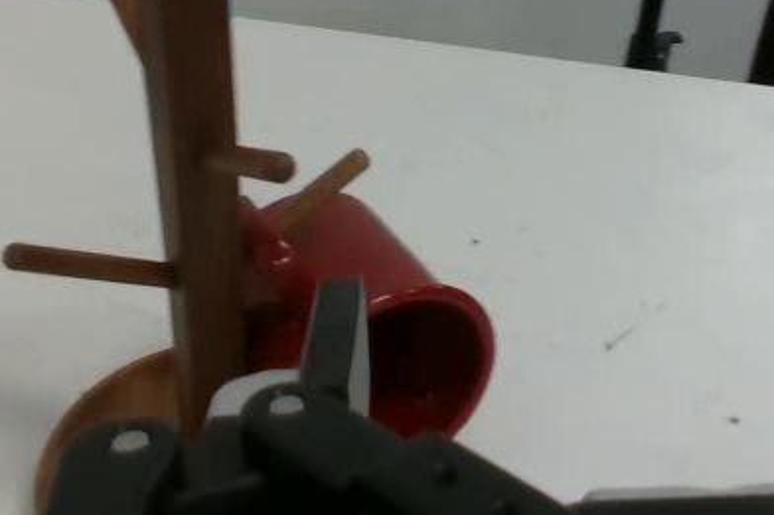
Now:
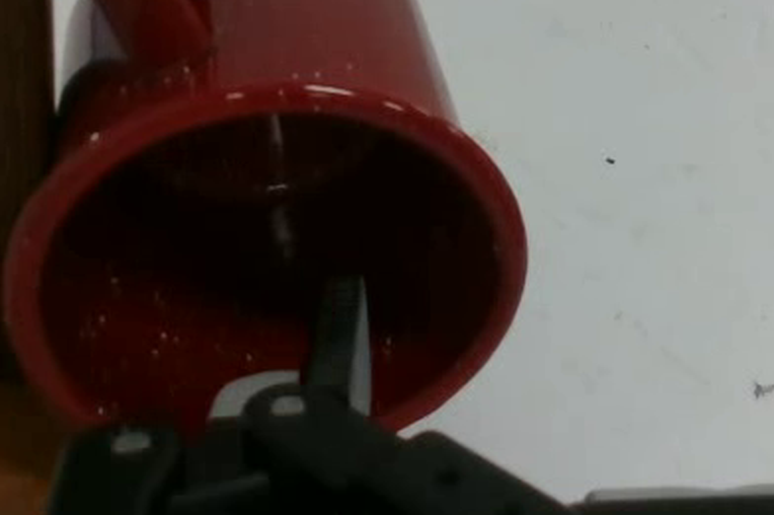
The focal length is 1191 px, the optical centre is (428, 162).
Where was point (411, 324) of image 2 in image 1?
[431, 383]
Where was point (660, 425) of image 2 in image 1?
[563, 387]
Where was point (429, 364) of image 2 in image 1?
[452, 399]
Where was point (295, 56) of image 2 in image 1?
[365, 280]
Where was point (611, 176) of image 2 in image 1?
[478, 250]
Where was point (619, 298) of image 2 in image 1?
[513, 324]
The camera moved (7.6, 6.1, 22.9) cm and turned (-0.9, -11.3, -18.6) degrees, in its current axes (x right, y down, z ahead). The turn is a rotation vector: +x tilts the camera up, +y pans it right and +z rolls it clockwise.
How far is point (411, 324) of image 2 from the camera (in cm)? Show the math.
Same point in image 1: (431, 383)
Lens distortion: small
Without the rotation = (431, 383) rotated by (0.9, 11.3, 18.6) degrees = (595, 394)
Shift in x = 595 - 411 = 184 px
Pixels from centre = 595 - 428 = 167 px
Depth = (focal length × move right - pixels from centre × move ahead) / shift = (1191 × 7.6 - 167 × 22.9) / 184 = (9051.6 - 3824.3) / 184 = 5227.3 / 184 = 28.4 cm
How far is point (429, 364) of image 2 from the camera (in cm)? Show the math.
Same point in image 1: (452, 399)
Lens distortion: small
Without the rotation = (452, 399) rotated by (0.9, 11.3, 18.6) degrees = (610, 417)
Shift in x = 610 - 429 = 181 px
Pixels from centre = 610 - 428 = 182 px
Depth = (focal length × move right - pixels from centre × move ahead) / shift = (1191 × 7.6 - 182 × 22.9) / 181 = (9051.6 - 4167.8) / 181 = 4883.8 / 181 = 27.0 cm
